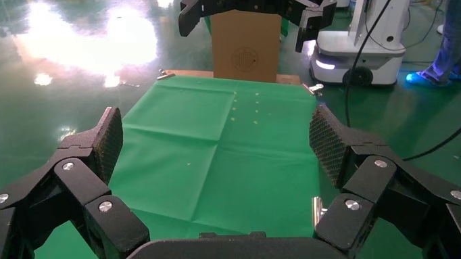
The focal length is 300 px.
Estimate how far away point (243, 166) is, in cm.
75.9
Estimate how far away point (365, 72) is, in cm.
220.7
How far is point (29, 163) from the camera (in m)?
1.82
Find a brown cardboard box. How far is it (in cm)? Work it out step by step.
Pixel: (245, 30)
Endpoints: (212, 43), (279, 47)
Size in pixels = √((279 − 212)² + (47 − 43)²) = 67 px
Physical size ≈ 39.0 cm
Depth = focal length × physical size ÷ size in pixels = 300 × 39.0 ÷ 67 = 174.6 cm
